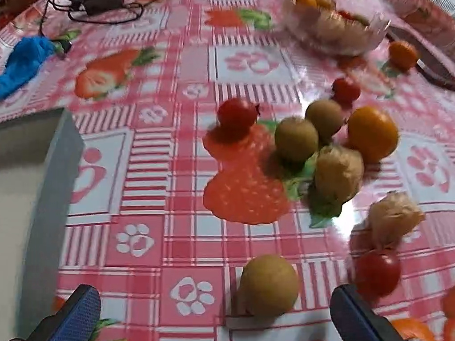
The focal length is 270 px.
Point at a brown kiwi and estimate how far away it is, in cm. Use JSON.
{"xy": [267, 284], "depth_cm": 10.1}
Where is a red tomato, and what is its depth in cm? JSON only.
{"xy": [376, 274], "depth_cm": 10.6}
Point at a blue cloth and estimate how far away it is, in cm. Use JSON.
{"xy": [23, 63], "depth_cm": 23.1}
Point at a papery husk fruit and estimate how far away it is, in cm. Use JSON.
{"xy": [392, 217], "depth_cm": 11.3}
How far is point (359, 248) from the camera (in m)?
0.128
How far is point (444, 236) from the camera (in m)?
0.128
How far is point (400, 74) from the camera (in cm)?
22.1
